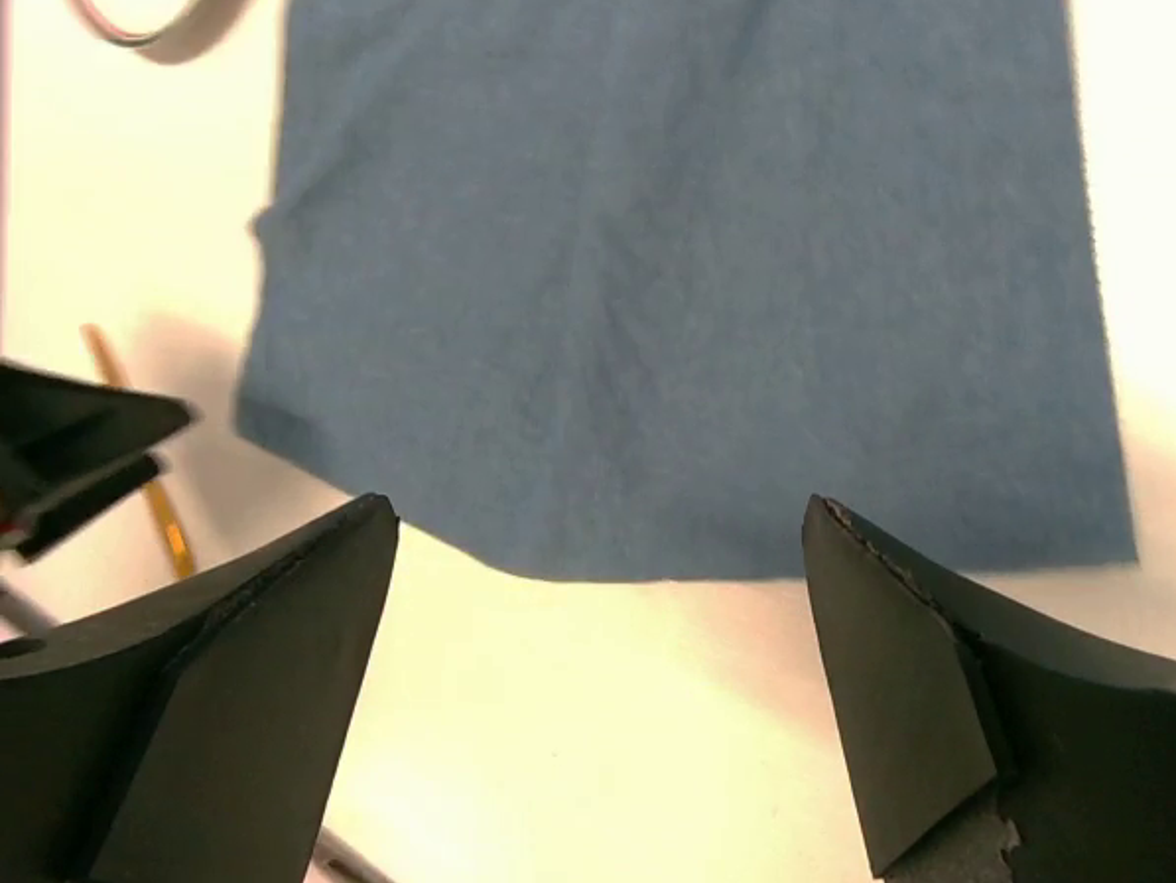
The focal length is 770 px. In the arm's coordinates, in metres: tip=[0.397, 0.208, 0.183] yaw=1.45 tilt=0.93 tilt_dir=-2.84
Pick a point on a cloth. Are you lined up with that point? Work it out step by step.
Cloth: at (670, 241)
Where the gripper would land if lowered straight down: (828, 446)
Gap right in the picture ≈ -0.067 m
Gap up in the picture ≈ 0.082 m
Picture right, in the arm's axes = (cos(yaw), sin(yaw)) = (cos(1.45), sin(1.45)) = (0.121, 0.993)
Picture up, in the arm's axes = (-sin(yaw), cos(yaw)) = (-0.993, 0.121)
Move = gap right · picture right + gap up · picture up = -0.067 · (0.121, 0.993) + 0.082 · (-0.993, 0.121) = (-0.090, -0.057) m
Goal = tip + move = (0.397, 0.208) + (-0.090, -0.057) = (0.307, 0.151) m
Length of the move = √((-0.090)² + (-0.057)²) = 0.107 m
Lined up (within 0.02 m)? 0.107 ≥ 0.02, so no
